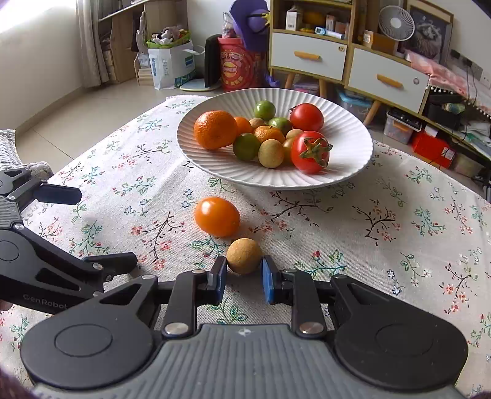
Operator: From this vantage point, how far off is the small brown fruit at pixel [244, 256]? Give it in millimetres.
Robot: 138 millimetres from the camera.
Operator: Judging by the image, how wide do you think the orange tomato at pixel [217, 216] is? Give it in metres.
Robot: 0.04 metres, roughly.
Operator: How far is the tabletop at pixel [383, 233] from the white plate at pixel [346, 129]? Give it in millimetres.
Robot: I'd say 128 millimetres.
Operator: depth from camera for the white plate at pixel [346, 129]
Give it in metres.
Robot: It's 0.24 metres away.
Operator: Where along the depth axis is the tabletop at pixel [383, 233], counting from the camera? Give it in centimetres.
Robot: It's 18 centimetres away.
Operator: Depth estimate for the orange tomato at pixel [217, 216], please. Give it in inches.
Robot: 7 inches or so.
